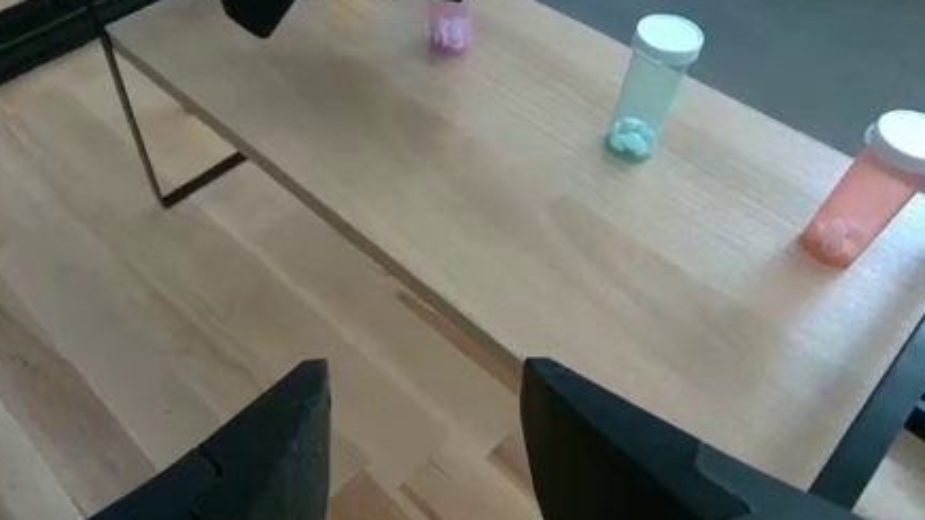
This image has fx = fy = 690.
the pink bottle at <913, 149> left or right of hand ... Right.
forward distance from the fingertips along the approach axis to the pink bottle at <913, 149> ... 142 millimetres.
